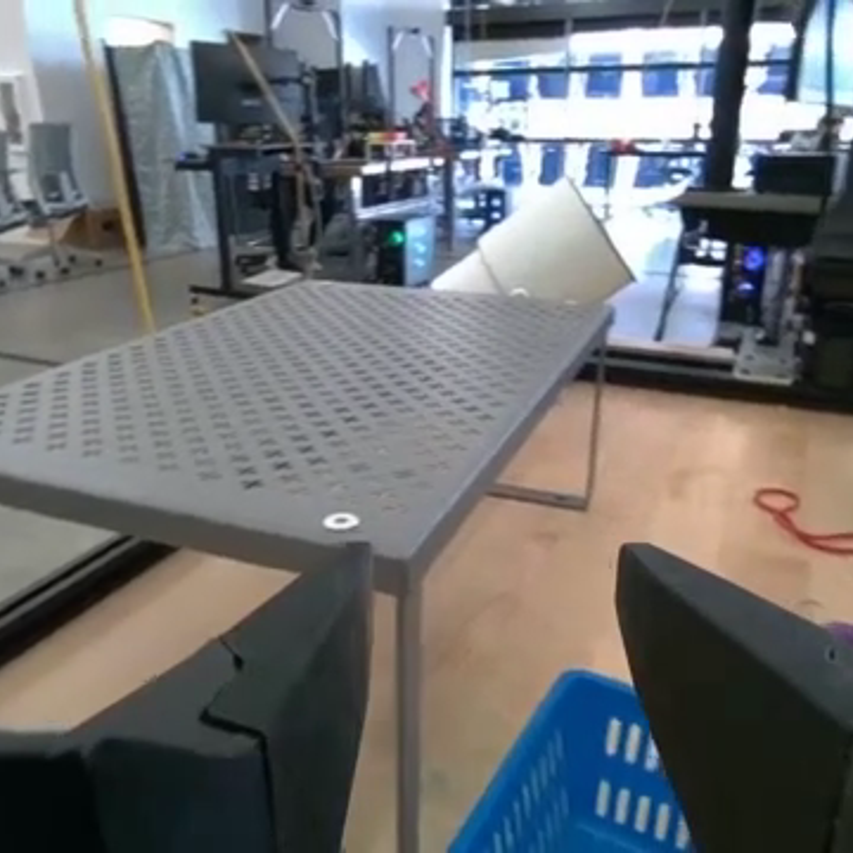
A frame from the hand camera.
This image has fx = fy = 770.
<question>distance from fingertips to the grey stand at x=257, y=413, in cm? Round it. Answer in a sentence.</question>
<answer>The distance from the fingertips to the grey stand at x=257, y=413 is 20 cm.</answer>
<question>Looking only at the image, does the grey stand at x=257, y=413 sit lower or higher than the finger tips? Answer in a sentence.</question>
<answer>The grey stand at x=257, y=413 is higher in the image.</answer>
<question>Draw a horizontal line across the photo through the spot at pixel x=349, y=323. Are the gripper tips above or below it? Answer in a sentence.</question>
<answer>In the photo, the gripper tips are below the spot at pixel x=349, y=323.</answer>
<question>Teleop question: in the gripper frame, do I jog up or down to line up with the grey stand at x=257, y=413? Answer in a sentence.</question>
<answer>In the gripper's frame, the vertical direction toward the grey stand at x=257, y=413 is down.</answer>
